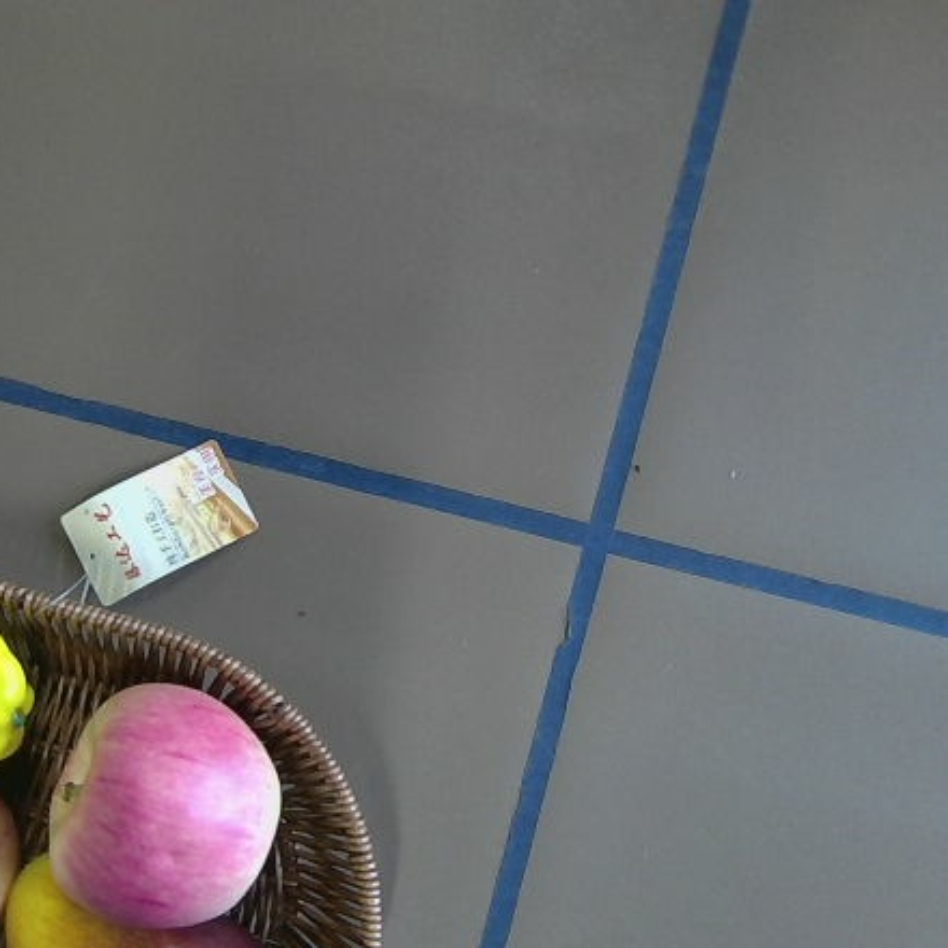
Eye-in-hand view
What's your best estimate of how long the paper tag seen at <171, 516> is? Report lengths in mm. 72
